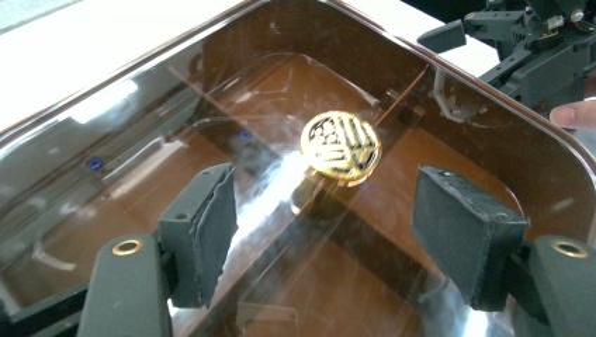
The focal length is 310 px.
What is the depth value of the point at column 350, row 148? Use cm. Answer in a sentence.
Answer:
Looking through the camera, the point at column 350, row 148 is about 14.8 cm away.
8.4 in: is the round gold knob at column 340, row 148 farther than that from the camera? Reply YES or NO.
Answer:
NO
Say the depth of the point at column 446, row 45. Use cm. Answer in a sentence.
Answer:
The camera is separated from the point at column 446, row 45 by 27.8 cm.
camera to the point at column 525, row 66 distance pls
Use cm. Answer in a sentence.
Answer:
The depth of the point at column 525, row 66 is 20.2 cm.
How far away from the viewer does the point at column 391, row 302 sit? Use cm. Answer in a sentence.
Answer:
The point at column 391, row 302 appears at a camera distance of 17.8 cm.
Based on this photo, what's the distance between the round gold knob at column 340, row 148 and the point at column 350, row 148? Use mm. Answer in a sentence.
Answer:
distance from the round gold knob at column 340, row 148 to the point at column 350, row 148 is roughly 5 mm
